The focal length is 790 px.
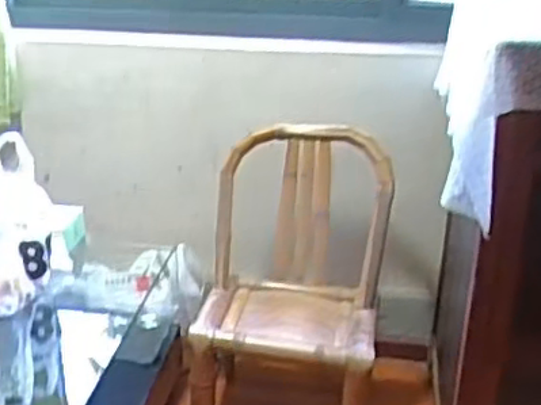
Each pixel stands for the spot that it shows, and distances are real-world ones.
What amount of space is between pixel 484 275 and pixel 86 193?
4.275 ft

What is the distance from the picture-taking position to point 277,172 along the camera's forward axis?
1.998m

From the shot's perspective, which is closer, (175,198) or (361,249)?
(361,249)

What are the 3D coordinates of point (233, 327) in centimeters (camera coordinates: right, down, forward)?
(-8.5, 29.0, 181.6)

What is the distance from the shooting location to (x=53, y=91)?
87.94 inches

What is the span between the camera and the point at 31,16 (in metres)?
2.364

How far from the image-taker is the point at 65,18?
2408 millimetres

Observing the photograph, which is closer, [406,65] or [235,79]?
[406,65]

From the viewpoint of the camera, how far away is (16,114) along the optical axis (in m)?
2.175

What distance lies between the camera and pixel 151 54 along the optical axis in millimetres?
2186

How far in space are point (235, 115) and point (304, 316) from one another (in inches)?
24.85

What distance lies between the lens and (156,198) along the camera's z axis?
2266mm

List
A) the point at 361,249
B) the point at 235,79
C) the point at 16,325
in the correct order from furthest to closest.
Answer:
the point at 235,79 → the point at 361,249 → the point at 16,325

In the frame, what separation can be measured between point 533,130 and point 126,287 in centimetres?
123.8

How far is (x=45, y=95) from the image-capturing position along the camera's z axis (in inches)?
88.12

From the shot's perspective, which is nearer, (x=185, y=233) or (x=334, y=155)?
(x=334, y=155)

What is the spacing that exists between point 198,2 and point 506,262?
4.259 ft

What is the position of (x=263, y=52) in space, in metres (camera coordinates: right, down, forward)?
(-0.019, -0.400, 2.106)

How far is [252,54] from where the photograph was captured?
6.963ft

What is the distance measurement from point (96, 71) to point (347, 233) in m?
0.866

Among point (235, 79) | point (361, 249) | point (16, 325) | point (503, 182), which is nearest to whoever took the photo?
point (503, 182)

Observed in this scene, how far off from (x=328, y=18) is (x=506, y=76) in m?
0.990

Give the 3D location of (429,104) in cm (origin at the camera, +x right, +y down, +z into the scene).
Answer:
(38.0, -23.4, 192.5)
